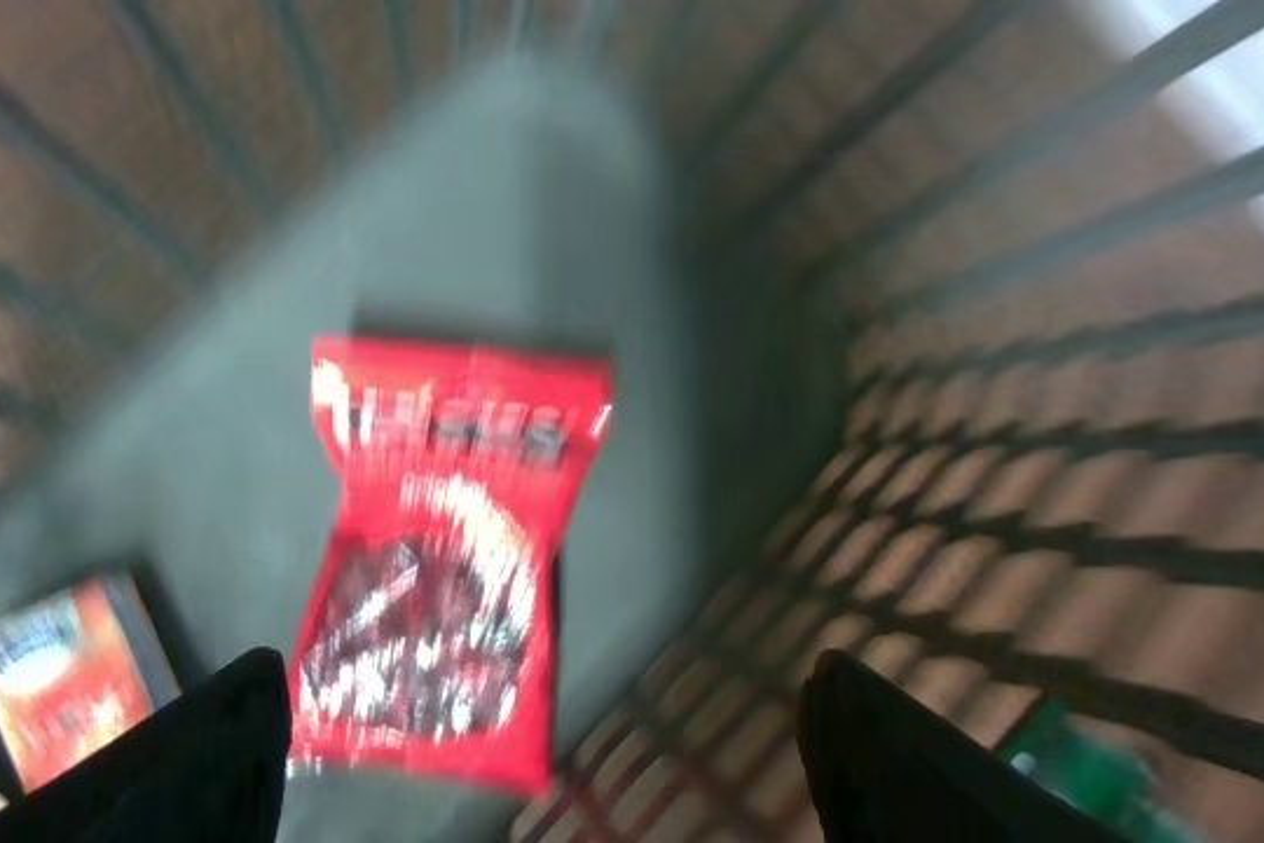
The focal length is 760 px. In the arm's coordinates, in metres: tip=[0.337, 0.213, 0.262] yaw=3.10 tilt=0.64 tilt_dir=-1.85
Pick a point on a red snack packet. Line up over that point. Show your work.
Red snack packet: pixel (464, 429)
Where the gripper would land: (443, 588)
Error right in the picture ≈ 0.007 m
Error up in the picture ≈ 0.069 m
Picture right, in the arm's axes = (cos(yaw), sin(yaw)) = (cos(3.10), sin(3.10)) = (-0.999, 0.042)
Picture up, in the arm's axes = (-sin(yaw), cos(yaw)) = (-0.042, -0.999)
Move = error right × picture right + error up × picture up = 0.007 × (-0.999, 0.042) + 0.069 × (-0.042, -0.999) = (-0.010, -0.069) m
New position = tip + move = (0.337, 0.213) + (-0.010, -0.069) = (0.327, 0.144) m
Length of the move = √((-0.010)² + (-0.069)²) = 0.070 m
Lined up before moving (within 0.02 m)? 0.070 ≥ 0.02, so no
